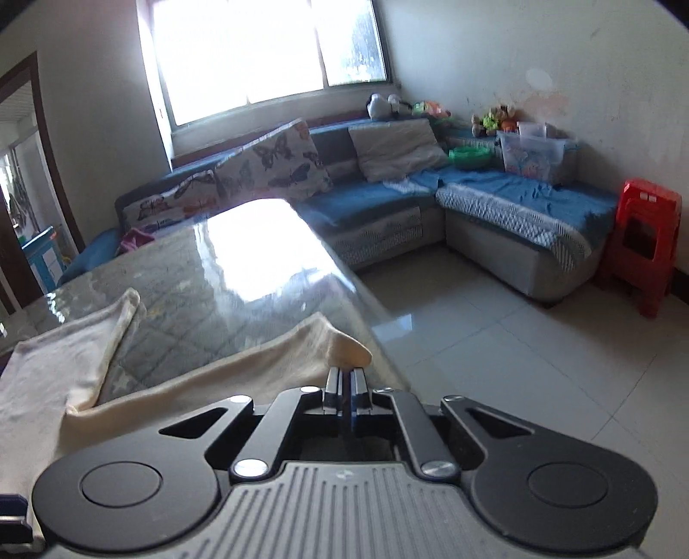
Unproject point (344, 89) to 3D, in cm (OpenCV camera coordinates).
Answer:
(-0.2, -184.4, 237.9)

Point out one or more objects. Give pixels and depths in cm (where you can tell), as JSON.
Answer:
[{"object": "red plastic stool", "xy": [642, 241]}, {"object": "blue corner sofa", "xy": [388, 202], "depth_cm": 146.7}]

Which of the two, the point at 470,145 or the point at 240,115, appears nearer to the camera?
the point at 470,145

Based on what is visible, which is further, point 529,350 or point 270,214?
point 529,350

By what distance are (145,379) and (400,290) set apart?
1312 mm

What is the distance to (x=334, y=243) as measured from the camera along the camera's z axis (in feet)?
4.754

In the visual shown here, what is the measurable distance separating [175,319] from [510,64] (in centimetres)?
214.9

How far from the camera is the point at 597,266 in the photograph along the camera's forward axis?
3.710ft

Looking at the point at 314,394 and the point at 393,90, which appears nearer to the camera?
the point at 314,394

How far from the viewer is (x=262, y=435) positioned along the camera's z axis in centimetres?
6.8

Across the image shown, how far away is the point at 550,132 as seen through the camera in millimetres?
1229

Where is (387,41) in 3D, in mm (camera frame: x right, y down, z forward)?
(399, -2407, 2253)

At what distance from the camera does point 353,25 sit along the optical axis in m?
2.144

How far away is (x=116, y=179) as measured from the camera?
1.538 metres

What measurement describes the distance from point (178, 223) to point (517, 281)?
1694 mm

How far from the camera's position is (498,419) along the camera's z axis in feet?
0.243

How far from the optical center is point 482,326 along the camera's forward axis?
1.164 m

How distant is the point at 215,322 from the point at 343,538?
0.852 feet
